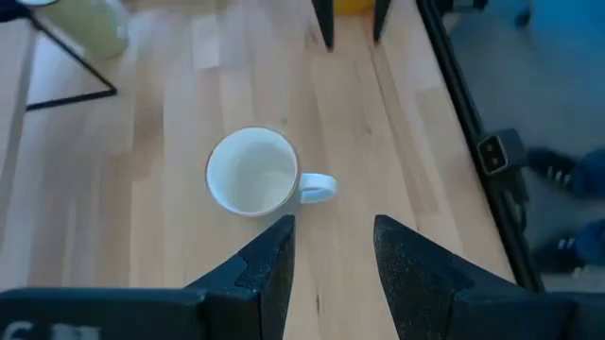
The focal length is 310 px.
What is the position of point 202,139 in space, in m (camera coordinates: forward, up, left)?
(0.456, 0.050, 0.153)

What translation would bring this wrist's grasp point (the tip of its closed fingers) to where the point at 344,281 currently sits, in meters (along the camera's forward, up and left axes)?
(0.270, -0.116, -0.039)

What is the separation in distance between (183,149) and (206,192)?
7.8cm

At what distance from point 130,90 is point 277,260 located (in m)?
0.53

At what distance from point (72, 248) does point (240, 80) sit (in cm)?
34.1

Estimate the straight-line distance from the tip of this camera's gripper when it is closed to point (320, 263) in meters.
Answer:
0.29

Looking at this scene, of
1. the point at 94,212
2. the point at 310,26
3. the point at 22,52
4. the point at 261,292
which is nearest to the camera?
the point at 261,292

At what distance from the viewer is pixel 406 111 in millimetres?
443

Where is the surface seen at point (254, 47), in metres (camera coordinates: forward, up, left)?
(0.502, 0.206, 0.083)

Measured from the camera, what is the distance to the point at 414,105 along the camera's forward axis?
0.45 m

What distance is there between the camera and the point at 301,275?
0.39 m

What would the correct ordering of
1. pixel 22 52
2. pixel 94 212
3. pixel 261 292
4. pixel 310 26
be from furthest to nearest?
pixel 310 26 → pixel 94 212 → pixel 22 52 → pixel 261 292

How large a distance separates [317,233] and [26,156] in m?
0.47

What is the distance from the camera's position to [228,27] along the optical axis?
0.52 metres

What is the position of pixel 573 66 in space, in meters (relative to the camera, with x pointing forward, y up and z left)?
(1.366, 0.481, -1.209)

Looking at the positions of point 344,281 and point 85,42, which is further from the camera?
point 85,42

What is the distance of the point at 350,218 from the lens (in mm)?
402

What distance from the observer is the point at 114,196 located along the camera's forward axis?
440mm

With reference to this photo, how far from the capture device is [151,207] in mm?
430

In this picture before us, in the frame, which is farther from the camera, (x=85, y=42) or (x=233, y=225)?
(x=85, y=42)

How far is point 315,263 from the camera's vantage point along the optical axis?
0.39 metres

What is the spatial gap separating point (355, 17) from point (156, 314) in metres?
0.55

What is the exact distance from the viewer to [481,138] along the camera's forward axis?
406mm

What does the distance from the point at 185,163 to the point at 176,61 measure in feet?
0.61

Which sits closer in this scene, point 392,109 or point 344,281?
point 344,281

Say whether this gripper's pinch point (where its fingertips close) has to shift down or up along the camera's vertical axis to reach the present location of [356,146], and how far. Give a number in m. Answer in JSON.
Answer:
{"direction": "up", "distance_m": 0.056}

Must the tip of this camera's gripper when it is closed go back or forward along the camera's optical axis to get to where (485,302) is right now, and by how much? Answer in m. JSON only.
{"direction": "back", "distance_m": 0.060}
